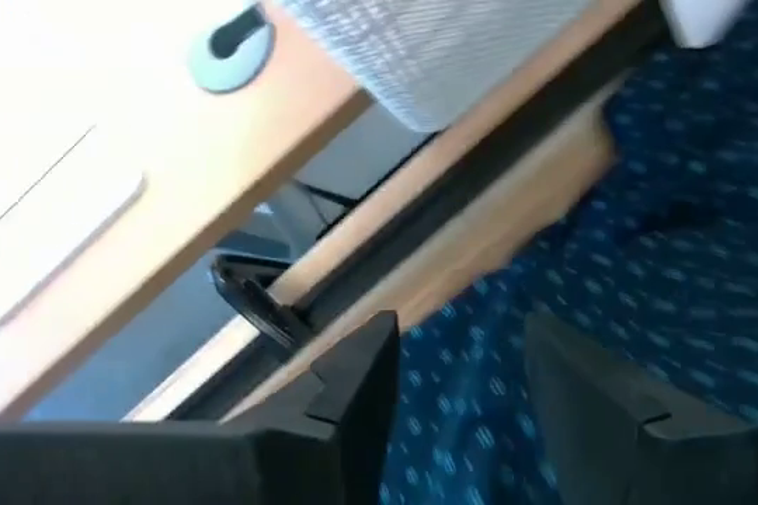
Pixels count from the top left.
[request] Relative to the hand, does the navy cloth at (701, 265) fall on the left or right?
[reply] right
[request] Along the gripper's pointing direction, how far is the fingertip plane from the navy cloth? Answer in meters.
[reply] around 0.11m
